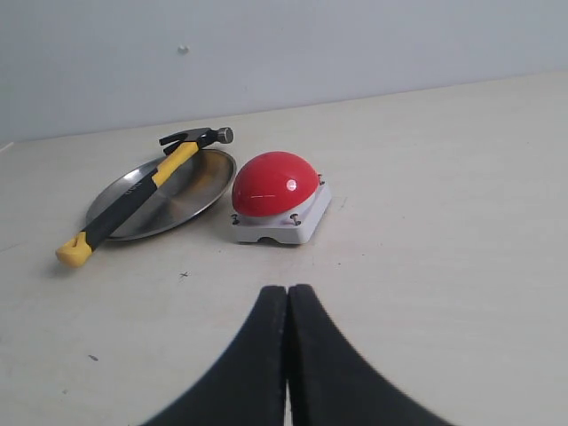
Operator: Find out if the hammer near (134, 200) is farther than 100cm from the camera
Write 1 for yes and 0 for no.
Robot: 0
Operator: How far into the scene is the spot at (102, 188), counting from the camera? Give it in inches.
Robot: 26.6
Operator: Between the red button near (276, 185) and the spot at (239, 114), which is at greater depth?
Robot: spot at (239, 114)
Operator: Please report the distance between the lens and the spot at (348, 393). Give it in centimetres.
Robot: 6.9
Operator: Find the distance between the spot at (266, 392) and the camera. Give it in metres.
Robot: 0.069
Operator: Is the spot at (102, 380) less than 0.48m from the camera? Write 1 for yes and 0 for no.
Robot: 1
